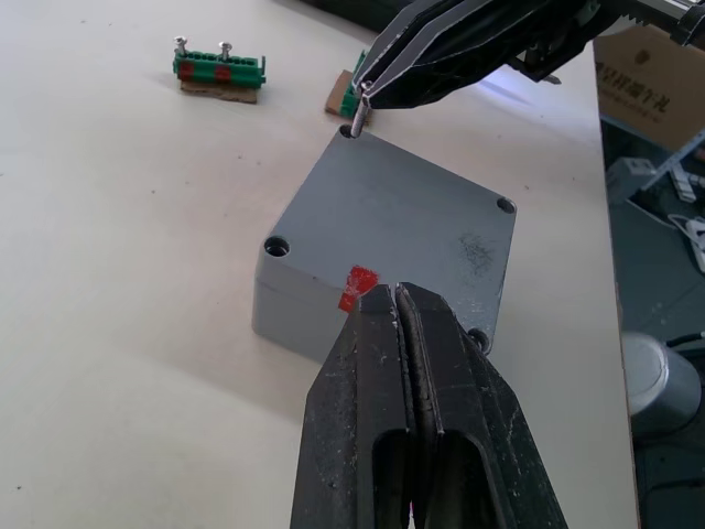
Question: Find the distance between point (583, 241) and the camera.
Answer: About 257 mm.

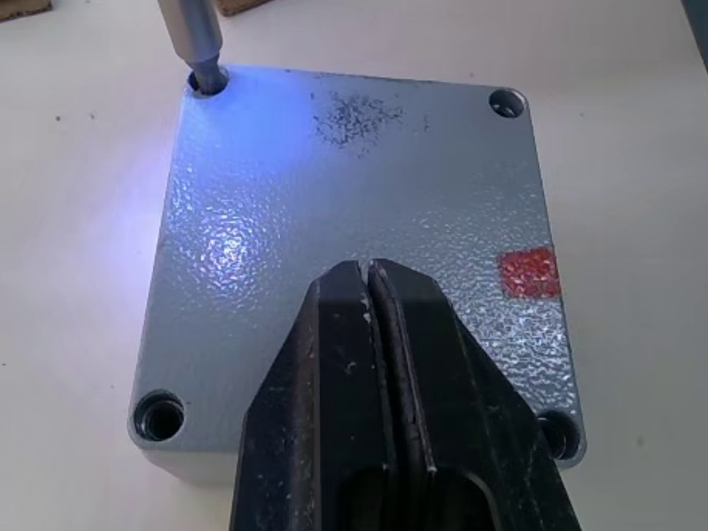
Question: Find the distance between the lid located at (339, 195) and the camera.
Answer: About 111 mm.

